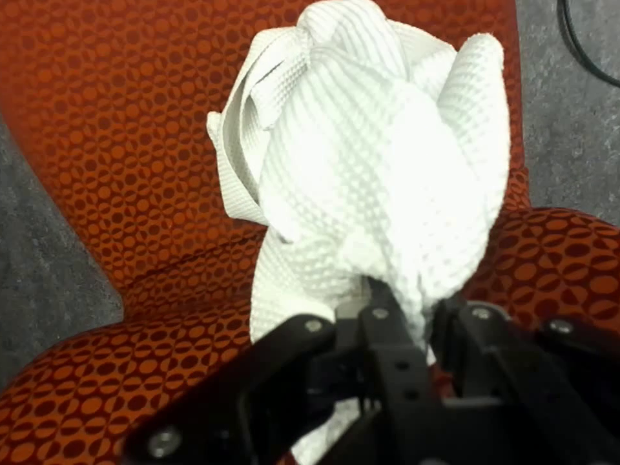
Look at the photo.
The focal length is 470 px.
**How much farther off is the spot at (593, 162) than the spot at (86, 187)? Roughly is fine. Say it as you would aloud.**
four hundred eighty-one millimetres

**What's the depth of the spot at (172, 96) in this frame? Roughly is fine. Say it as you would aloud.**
four hundred seventy-six millimetres

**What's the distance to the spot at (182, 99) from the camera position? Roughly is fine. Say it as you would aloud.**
four hundred seventy-eight millimetres

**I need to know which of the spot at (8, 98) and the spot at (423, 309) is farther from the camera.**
the spot at (8, 98)

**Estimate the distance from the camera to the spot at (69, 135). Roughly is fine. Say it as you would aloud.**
four hundred sixty-seven millimetres

